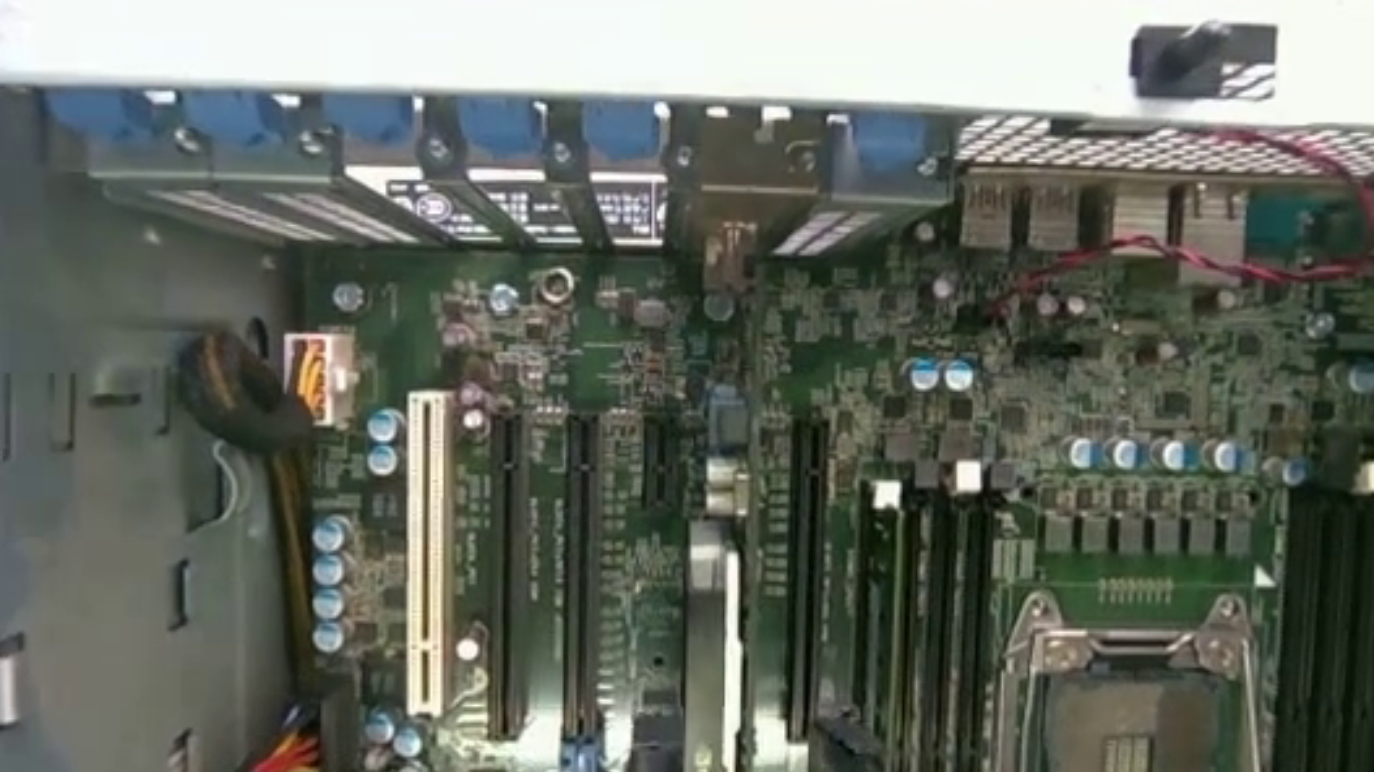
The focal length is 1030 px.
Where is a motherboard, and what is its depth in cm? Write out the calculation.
Position in the image: (945, 486)
Opposite edges: (321, 663), (1288, 560)
Size in the image = √((1288 - 321)² + (663 - 560)²) = 972 px
Actual size ≈ 27.5 cm
Depth = focal length × actual size / size in the image = 1030 × 27.5 / 972 = 29.1 cm
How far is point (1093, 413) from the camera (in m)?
0.287
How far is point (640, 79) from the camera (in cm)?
12.9
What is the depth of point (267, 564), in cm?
26.8
